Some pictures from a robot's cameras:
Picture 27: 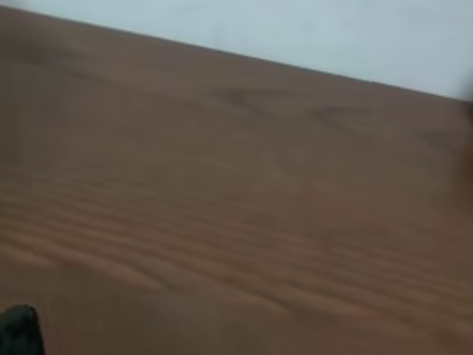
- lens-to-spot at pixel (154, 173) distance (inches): 16
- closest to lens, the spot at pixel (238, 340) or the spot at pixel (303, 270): spot at pixel (238, 340)
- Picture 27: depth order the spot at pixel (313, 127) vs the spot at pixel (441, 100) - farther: spot at pixel (441, 100)
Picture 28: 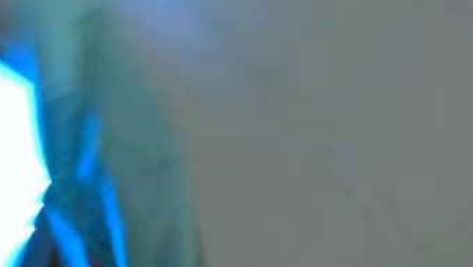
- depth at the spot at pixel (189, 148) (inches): 10
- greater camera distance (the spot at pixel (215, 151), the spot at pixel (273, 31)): spot at pixel (215, 151)
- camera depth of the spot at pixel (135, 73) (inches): 8
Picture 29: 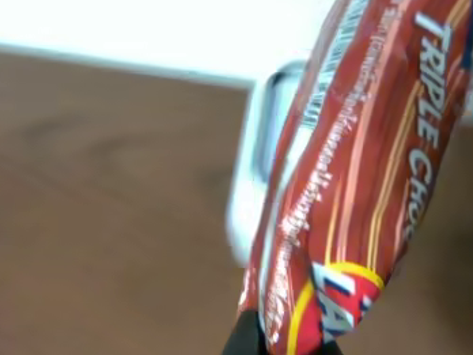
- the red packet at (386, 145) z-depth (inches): 3
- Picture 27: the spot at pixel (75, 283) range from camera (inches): 13
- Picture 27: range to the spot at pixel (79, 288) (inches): 13
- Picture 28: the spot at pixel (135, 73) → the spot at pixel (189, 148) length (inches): 2
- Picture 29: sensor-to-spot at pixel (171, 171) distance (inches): 15
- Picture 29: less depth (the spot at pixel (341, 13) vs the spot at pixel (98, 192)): spot at pixel (341, 13)
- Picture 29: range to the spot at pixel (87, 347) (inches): 12
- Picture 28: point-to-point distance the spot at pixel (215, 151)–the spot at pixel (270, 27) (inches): 3
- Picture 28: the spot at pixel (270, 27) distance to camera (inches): 8
